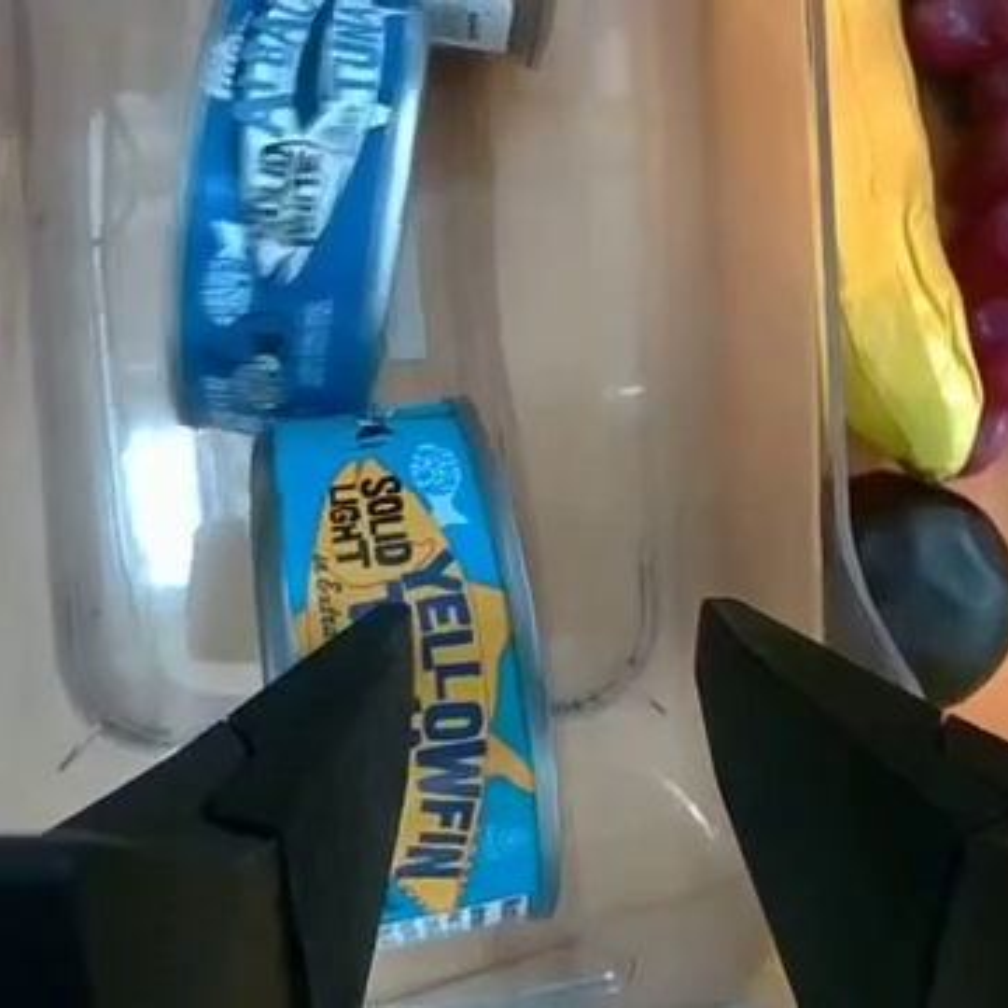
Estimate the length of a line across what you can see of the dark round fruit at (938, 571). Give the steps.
Actual size ≈ 4.8 cm
Opposite edges: (890, 475), (990, 675)
Size in pixels = √((990 − 890)² + (675 − 475)²) = 224 px
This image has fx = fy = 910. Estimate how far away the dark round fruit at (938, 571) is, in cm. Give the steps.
Distance from the camera = focal length × actual size ÷ size in pixels = 910 × 4.8 ÷ 224 = 19.5 cm
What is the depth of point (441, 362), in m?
0.224
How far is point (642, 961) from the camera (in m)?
0.232
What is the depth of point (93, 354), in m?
0.215
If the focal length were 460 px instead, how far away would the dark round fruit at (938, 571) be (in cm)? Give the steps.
Distance from the camera = focal length × actual size ÷ size in pixels = 460 × 4.8 ÷ 224 = 9.9 cm
